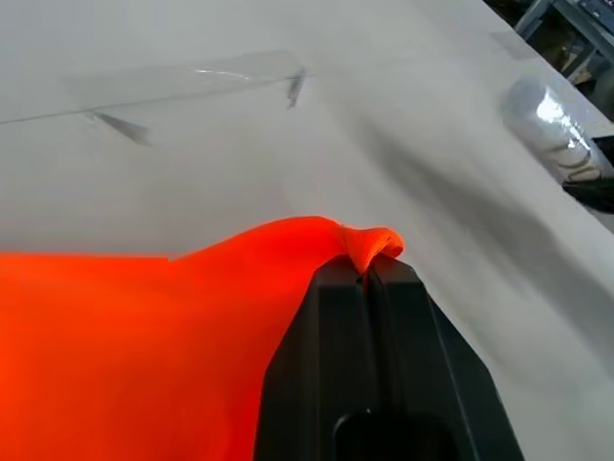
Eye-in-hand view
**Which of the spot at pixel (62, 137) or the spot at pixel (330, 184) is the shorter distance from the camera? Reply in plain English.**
It's the spot at pixel (62, 137).

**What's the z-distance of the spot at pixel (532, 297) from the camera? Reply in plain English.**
Close to 0.300 m.

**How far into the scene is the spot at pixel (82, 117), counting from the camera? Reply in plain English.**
0.230 m or so.

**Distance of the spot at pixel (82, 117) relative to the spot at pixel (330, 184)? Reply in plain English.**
About 0.139 m.

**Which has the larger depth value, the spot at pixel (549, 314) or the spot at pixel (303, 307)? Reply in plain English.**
The spot at pixel (549, 314) is the farther one.

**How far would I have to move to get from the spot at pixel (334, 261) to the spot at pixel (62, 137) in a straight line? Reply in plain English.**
About 0.183 m apart.

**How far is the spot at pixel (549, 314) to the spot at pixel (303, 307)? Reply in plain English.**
0.281 m

